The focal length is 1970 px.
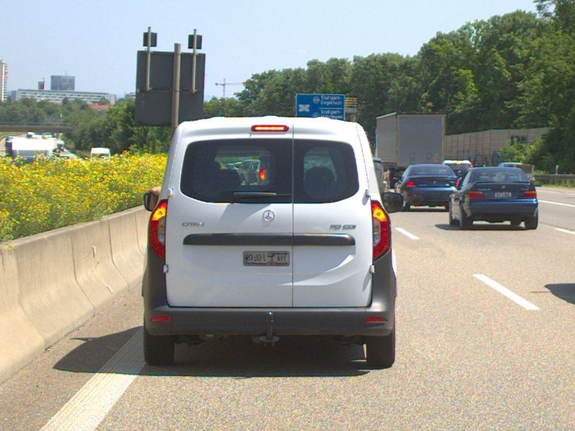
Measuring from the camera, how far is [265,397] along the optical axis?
12.5 meters

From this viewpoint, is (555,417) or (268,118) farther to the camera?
(268,118)

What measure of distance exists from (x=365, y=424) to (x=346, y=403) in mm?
955

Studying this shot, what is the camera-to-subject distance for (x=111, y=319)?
1815 centimetres

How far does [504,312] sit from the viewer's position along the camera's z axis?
19368 millimetres

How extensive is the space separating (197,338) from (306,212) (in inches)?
43.7

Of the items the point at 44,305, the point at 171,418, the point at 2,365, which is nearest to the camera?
the point at 171,418

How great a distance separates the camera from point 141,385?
1302cm

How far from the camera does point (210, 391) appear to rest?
1275 centimetres

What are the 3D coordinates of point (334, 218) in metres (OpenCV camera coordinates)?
(0.31, 0.02, 13.13)

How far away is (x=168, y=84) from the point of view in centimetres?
5246

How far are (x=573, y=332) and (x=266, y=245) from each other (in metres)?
4.99

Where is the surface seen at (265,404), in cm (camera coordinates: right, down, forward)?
(-14, 115, 1208)

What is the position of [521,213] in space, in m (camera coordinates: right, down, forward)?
(4.97, -0.03, 41.75)

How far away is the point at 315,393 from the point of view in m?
12.7

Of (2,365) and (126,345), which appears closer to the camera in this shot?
(2,365)

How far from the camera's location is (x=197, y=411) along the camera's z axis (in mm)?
11686

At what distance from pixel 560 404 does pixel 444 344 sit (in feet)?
12.5

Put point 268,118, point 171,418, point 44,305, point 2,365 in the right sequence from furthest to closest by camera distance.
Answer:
1. point 44,305
2. point 268,118
3. point 2,365
4. point 171,418

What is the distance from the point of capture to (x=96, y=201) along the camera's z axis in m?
19.9

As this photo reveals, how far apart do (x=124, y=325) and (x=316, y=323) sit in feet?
15.5

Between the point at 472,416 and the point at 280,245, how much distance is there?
7.25 feet

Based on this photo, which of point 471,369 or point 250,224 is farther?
point 471,369
